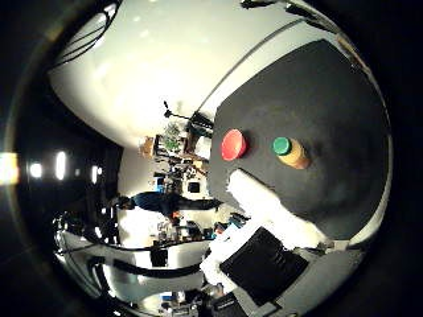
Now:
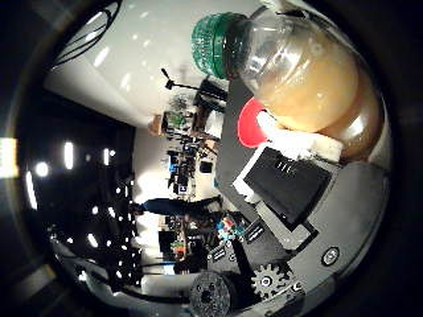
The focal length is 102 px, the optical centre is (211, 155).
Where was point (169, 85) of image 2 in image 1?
[168, 114]
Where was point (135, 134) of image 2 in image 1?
[122, 155]
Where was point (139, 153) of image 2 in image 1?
[126, 175]
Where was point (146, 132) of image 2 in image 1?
[135, 154]
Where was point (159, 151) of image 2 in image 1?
[146, 173]
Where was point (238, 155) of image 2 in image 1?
[223, 167]
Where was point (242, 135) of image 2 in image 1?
[224, 153]
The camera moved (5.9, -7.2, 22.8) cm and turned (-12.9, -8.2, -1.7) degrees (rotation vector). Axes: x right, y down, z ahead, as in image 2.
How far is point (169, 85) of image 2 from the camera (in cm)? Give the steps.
In image 1: (168, 114)
Lens distortion: too large to triangulate
Depth ≈ 85.2 cm
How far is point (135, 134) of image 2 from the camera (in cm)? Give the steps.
In image 1: (122, 155)
Lens distortion: too large to triangulate
Depth ≈ 521.7 cm
